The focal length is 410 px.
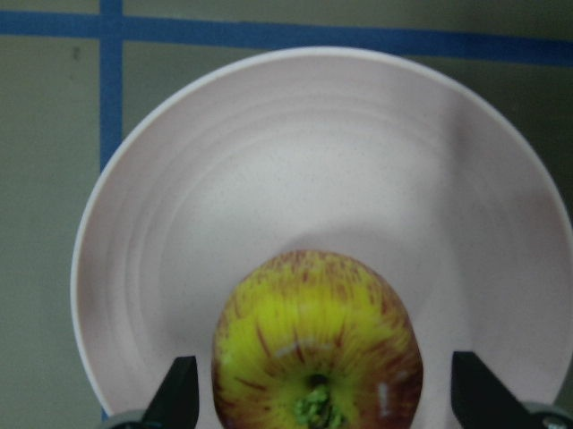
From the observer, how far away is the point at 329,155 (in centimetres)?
17.5

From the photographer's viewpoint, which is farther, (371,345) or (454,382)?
(454,382)

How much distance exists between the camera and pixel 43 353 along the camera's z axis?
0.205 m

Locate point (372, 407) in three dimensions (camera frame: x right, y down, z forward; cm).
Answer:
(2.4, 5.5, 11.8)

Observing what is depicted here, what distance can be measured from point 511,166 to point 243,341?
0.115m

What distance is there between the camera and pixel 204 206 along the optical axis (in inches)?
7.11

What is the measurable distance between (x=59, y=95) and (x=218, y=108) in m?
0.078

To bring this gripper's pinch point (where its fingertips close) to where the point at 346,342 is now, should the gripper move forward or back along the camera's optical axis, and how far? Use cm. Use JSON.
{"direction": "back", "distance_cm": 4.3}

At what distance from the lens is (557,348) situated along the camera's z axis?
162mm

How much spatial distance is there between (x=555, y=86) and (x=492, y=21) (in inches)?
1.47

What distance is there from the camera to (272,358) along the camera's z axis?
0.118m

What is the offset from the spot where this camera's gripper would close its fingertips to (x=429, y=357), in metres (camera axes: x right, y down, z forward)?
(0.051, 0.007, 0.028)

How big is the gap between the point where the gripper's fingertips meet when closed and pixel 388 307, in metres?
0.049

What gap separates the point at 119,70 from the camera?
17.9 cm

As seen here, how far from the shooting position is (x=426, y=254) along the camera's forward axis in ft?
0.591

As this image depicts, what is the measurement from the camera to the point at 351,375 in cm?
11.8

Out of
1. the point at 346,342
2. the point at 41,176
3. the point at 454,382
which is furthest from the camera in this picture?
the point at 41,176

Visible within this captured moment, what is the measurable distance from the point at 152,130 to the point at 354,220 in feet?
0.295

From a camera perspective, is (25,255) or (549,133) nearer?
(549,133)

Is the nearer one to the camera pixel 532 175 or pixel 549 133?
pixel 532 175

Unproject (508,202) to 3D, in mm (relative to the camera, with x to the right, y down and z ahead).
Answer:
(85, -4, 162)

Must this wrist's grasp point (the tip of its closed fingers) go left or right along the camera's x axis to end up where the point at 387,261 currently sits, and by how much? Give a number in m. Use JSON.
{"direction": "right", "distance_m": 0.031}

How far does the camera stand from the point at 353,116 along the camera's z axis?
0.545 ft

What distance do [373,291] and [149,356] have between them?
4.56 inches

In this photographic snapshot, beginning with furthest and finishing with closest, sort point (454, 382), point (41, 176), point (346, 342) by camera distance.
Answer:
point (41, 176) → point (454, 382) → point (346, 342)

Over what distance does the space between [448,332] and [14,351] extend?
0.689 feet

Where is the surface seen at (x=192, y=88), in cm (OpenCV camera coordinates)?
(-3.6, -4.6, 15.1)
